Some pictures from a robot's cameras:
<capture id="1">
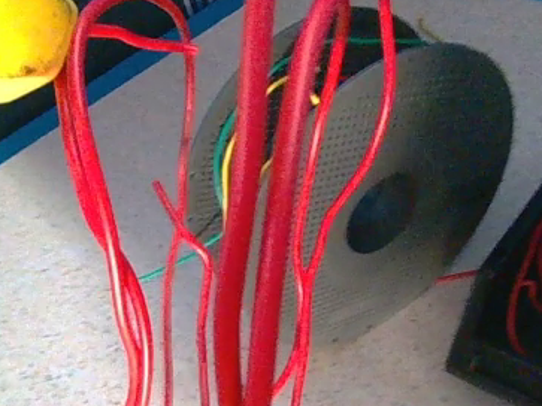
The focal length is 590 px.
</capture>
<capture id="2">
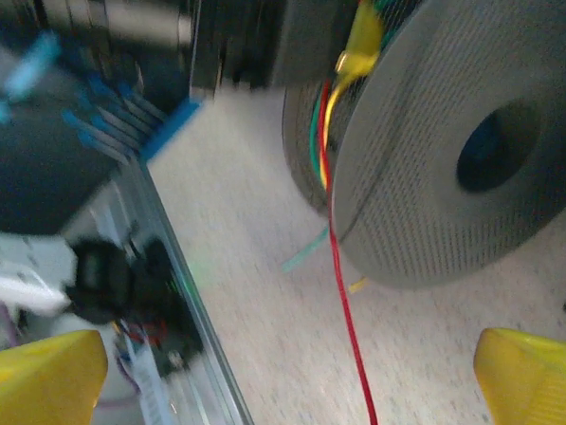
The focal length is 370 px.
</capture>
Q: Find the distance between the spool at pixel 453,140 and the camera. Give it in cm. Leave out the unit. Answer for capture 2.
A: 17.2
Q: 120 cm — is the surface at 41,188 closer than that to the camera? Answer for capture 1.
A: Yes
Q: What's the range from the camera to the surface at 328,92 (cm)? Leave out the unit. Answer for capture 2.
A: 17.8
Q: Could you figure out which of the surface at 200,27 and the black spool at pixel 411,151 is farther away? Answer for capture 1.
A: surface at 200,27
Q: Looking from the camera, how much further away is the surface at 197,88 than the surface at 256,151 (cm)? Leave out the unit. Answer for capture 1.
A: 62.3
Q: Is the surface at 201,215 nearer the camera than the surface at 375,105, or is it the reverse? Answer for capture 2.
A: surface at 375,105
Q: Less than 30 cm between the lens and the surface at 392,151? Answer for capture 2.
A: Yes
